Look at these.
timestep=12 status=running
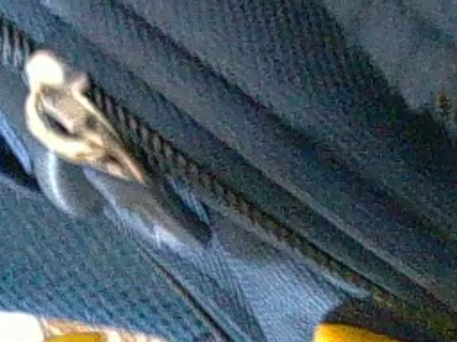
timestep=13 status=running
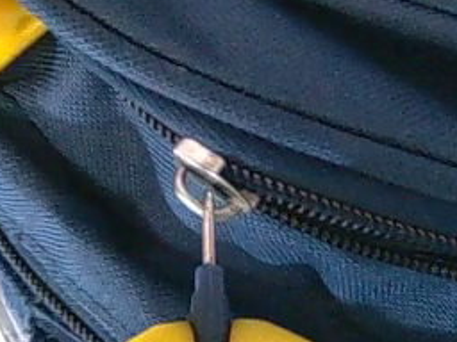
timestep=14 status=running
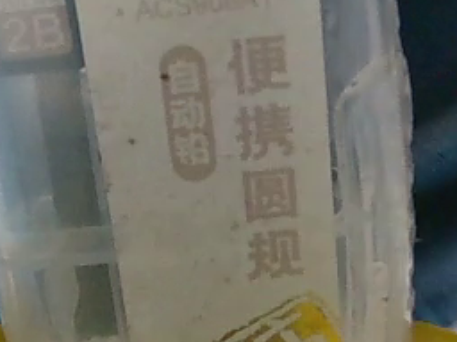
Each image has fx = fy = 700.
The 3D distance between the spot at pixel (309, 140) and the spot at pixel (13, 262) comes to 3 cm.
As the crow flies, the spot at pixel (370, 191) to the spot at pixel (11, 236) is 4 cm.
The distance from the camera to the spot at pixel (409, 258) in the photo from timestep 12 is 8 cm.
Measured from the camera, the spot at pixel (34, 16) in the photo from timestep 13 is 11 cm away.
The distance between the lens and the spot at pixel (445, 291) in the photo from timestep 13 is 12 cm.
